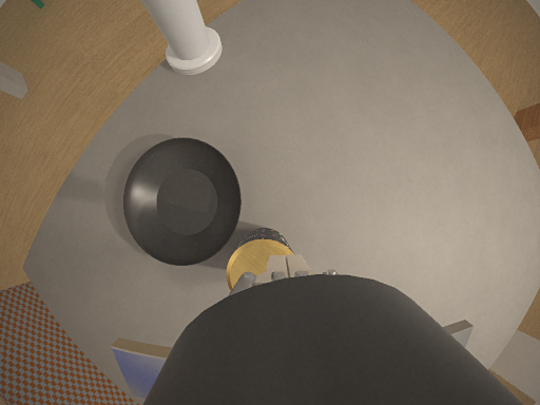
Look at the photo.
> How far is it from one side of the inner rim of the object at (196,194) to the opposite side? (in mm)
159 millimetres.
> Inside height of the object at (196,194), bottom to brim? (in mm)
34 millimetres.
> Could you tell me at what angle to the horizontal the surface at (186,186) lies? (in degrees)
0 degrees.
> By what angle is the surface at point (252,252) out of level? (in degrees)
2 degrees.
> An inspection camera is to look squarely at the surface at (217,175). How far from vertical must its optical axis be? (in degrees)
39 degrees.
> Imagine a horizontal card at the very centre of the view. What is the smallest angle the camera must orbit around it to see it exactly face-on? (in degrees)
1 degree.
